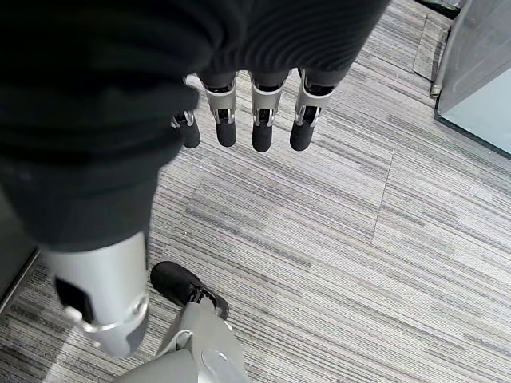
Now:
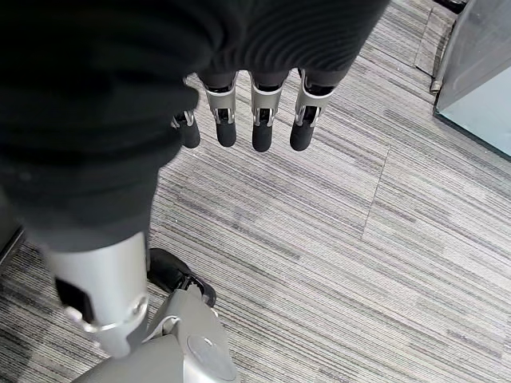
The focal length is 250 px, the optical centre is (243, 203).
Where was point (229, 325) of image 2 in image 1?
[243, 337]
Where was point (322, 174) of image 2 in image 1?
[329, 180]
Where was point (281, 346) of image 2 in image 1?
[297, 358]
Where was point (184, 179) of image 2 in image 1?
[192, 190]
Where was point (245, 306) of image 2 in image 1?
[258, 318]
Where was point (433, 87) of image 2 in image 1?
[433, 91]
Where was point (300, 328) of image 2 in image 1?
[315, 338]
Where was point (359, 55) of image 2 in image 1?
[358, 62]
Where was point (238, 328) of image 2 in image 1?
[252, 340]
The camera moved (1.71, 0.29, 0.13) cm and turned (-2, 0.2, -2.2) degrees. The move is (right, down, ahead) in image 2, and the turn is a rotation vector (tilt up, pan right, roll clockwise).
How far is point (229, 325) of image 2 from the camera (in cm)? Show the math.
Same point in image 1: (243, 337)
Lens distortion: small
Without the rotation = (243, 337) rotated by (2, -0.2, 2.2) degrees = (237, 326)
Disparity in x = 237 - 229 = 8 px, too small to triangulate
Depth ≈ 53.8 cm
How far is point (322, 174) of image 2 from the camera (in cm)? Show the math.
Same point in image 1: (329, 180)
Lens distortion: small
Without the rotation = (329, 180) rotated by (2, -0.2, 2.2) degrees = (329, 175)
Disparity in x = 329 - 322 = 7 px, too small to triangulate
Depth ≈ 65.0 cm
